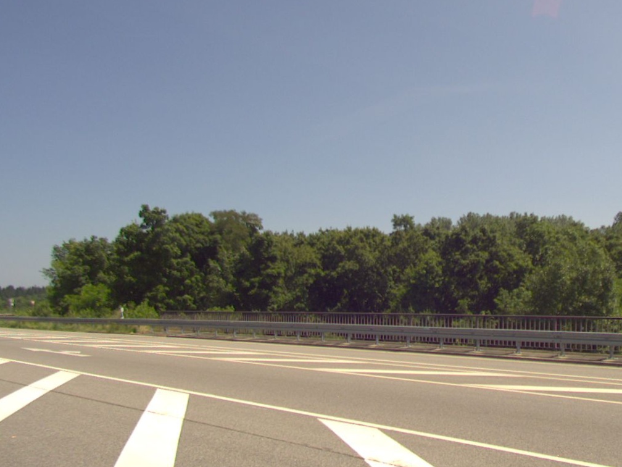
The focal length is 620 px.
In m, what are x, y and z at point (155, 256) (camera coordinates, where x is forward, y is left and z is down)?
(47.37, 11.30, 1.74)

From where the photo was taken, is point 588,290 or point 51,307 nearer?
point 588,290

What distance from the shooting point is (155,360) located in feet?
54.6

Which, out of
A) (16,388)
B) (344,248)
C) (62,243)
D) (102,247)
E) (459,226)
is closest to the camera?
(16,388)

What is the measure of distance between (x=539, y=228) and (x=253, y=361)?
132 feet

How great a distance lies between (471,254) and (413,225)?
16.3 metres

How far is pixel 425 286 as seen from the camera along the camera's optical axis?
43.3 m

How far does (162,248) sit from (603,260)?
101ft

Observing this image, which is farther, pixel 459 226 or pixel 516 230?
pixel 516 230

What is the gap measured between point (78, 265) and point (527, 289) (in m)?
40.1

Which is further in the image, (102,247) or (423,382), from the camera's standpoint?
(102,247)

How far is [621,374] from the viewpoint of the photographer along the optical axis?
1209 cm

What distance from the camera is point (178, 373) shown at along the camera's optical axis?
1285 cm

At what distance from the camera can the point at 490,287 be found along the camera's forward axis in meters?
44.4

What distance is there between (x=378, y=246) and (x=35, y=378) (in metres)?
47.2

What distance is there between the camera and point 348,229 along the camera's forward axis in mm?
59487

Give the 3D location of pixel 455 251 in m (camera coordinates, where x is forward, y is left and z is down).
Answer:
(45.20, -10.85, 1.25)

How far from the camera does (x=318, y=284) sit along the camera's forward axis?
5566 centimetres

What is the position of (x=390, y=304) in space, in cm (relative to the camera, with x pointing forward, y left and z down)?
(4857, -635, 550)

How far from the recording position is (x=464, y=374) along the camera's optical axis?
40.6 ft

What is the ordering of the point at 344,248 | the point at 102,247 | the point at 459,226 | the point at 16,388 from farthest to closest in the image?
the point at 102,247, the point at 344,248, the point at 459,226, the point at 16,388

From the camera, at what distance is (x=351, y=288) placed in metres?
52.9

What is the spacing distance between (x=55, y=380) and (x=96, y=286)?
49225mm
